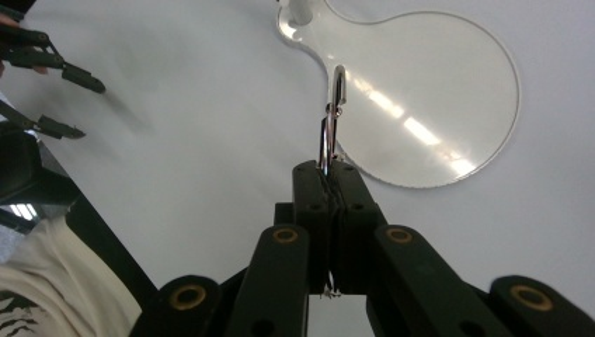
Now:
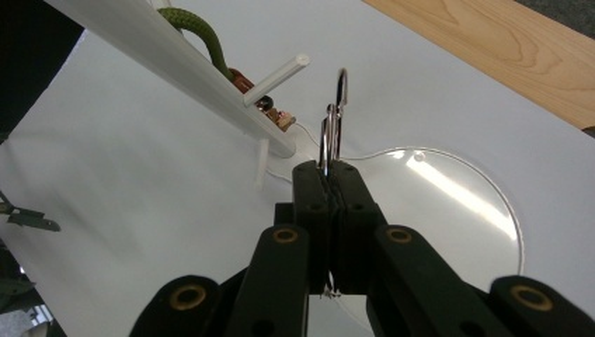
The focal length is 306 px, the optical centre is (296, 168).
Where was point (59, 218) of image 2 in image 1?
[79, 93]
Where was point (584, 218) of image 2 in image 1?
[578, 72]
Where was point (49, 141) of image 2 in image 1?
[67, 20]
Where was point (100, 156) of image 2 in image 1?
[119, 33]
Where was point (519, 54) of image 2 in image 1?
out of view
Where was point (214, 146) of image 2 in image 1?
[232, 19]
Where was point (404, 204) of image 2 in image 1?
[413, 63]
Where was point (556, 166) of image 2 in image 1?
[559, 26]
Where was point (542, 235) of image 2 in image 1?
[538, 89]
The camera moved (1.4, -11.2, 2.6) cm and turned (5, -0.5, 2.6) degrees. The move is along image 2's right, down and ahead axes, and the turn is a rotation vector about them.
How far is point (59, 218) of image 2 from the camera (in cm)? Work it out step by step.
Match in image 1: (79, 93)
Lens distortion: small
With the camera's turn undone = (79, 93) rotated by (-5, 0.5, -2.6) degrees = (84, 131)
Shift in y = 131 - 218 = -87 px
Pixels from centre = 131 - 168 = -37 px
Depth = (focal length × move down - pixels from centre × move ahead) / shift = (306 × (-11.2) - (-37) × 2.6) / (-87) = (-3427.2 - (-96.2)) / (-87) = -3331 / (-87) = 38.3 cm
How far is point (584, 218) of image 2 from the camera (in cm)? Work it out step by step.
Match in image 1: (578, 72)
Lens distortion: small
With the camera's turn undone = (578, 72) rotated by (-5, 0.5, -2.6) degrees = (572, 88)
Shift in y = 88 - 218 = -130 px
Pixels from centre = 88 - 168 = -80 px
Depth = (focal length × move down - pixels from centre × move ahead) / shift = (306 × (-11.2) - (-80) × 2.6) / (-130) = (-3427.2 - (-208)) / (-130) = -3219.2 / (-130) = 24.8 cm
